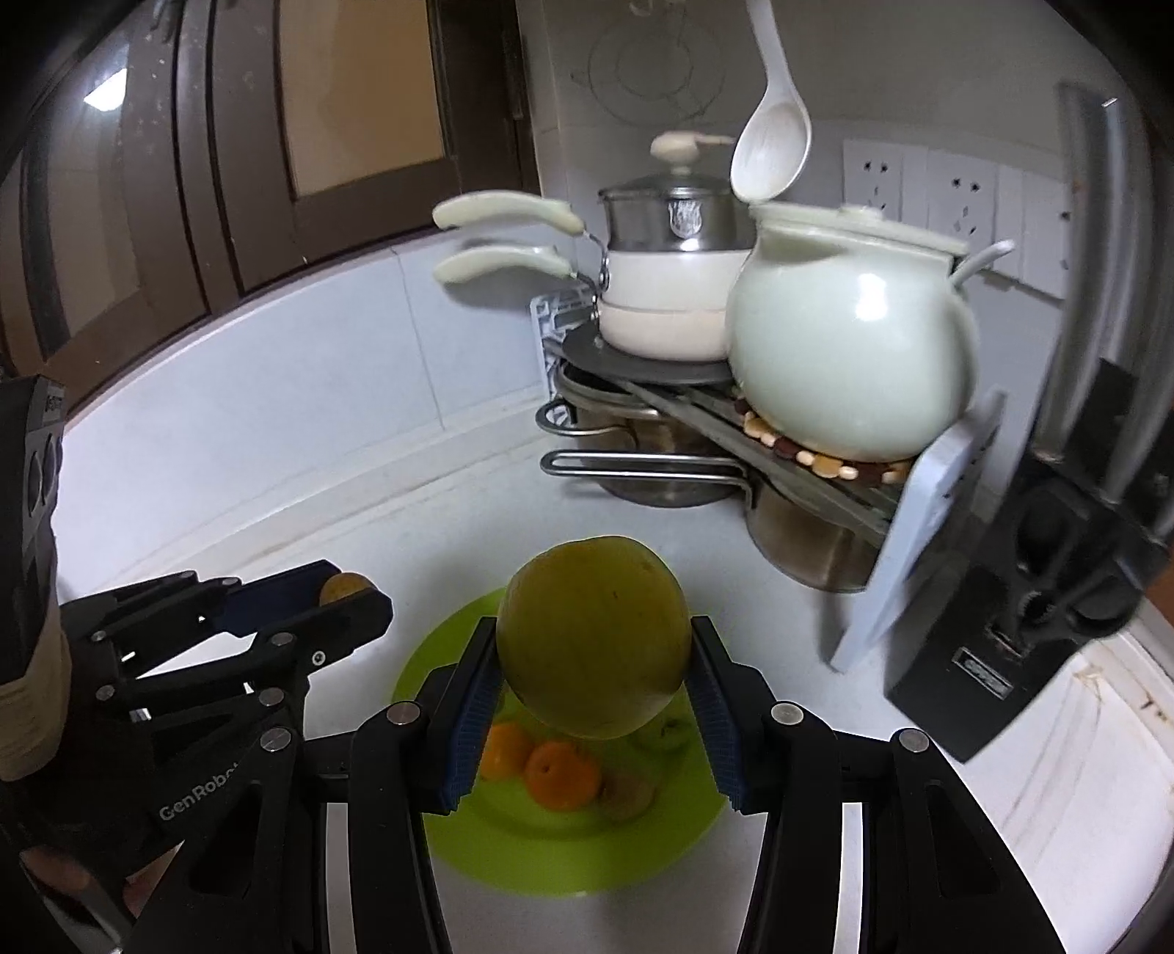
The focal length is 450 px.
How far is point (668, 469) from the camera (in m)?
0.350
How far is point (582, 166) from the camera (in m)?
0.376
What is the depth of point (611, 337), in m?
0.362
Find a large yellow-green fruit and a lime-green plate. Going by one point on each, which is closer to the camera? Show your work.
Large yellow-green fruit: at (593, 621), depth ≈ 9.1 cm
Lime-green plate: at (503, 839), depth ≈ 19.1 cm
Compare the depths: 9.1 < 19.1
Closer to the camera: large yellow-green fruit
